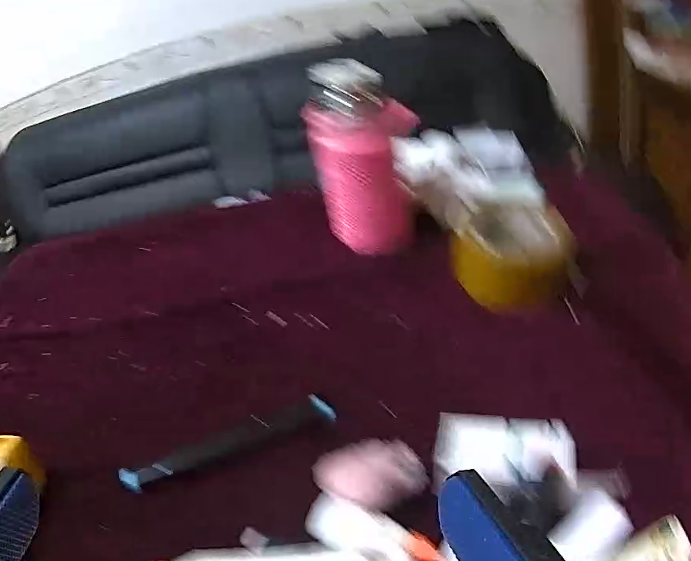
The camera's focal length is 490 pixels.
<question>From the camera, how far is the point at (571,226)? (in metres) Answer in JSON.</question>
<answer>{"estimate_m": 0.492}</answer>
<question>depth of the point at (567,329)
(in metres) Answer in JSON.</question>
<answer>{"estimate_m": 0.375}</answer>
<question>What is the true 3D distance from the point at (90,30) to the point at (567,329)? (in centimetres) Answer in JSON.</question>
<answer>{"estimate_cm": 172.8}</answer>
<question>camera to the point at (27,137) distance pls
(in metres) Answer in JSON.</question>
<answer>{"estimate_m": 1.397}</answer>
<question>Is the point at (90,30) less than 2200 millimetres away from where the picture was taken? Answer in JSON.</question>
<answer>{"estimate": true}</answer>
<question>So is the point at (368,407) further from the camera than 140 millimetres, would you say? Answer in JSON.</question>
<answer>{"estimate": true}</answer>
